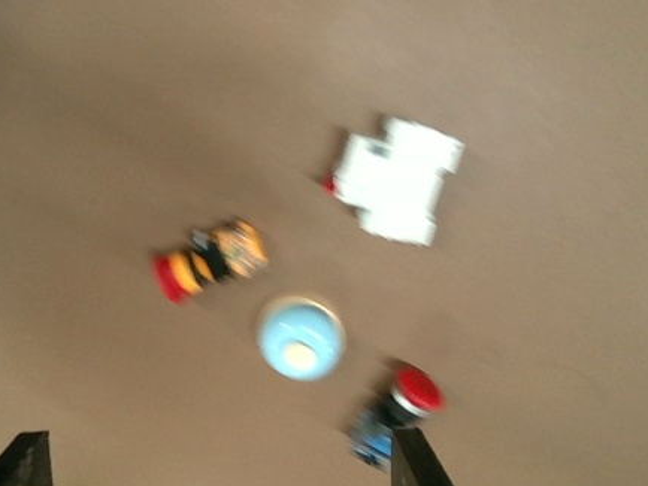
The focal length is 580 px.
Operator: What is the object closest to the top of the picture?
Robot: A white, blocky device with a red tab
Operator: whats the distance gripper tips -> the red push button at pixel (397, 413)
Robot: 301 millimeters.
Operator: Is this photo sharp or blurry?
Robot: It is blurry, with the objects' edges looking soft and smeared.
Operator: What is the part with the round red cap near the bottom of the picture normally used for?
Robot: Being pressed to operate a switch
